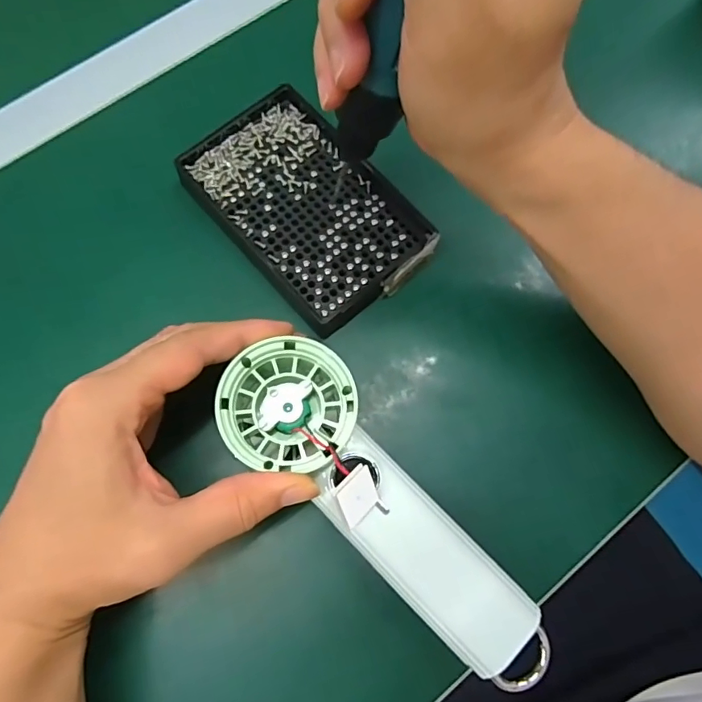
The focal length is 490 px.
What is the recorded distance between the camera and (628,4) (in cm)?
40.0

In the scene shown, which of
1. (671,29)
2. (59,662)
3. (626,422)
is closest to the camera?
(59,662)

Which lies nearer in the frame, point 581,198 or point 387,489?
point 581,198

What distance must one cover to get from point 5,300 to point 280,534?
10.28 inches

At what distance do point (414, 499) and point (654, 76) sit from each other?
368 mm

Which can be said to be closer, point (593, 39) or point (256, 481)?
point (256, 481)

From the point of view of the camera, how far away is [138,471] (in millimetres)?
183

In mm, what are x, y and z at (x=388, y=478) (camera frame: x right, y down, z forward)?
(17, 59, 222)

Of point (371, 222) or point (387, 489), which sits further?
point (371, 222)

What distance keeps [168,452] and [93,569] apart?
12.9 centimetres

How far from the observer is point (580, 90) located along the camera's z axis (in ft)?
1.294

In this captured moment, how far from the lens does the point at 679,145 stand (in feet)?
1.169

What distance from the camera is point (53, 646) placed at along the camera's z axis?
0.179 meters

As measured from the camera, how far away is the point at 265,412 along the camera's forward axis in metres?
0.223

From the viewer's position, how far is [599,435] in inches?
11.15

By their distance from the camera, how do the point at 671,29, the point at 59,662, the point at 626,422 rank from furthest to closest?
the point at 671,29 → the point at 626,422 → the point at 59,662

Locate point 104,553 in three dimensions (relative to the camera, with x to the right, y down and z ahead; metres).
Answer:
(-0.089, 0.073, 0.168)

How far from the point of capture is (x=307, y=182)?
11.74 inches

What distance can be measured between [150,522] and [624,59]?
44.9 centimetres

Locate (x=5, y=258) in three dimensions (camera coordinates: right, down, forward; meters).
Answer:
(-0.243, -0.065, 0.335)

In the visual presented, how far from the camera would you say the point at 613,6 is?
404 mm

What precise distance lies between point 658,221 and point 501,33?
0.329 feet

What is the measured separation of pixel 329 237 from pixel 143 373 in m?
0.143
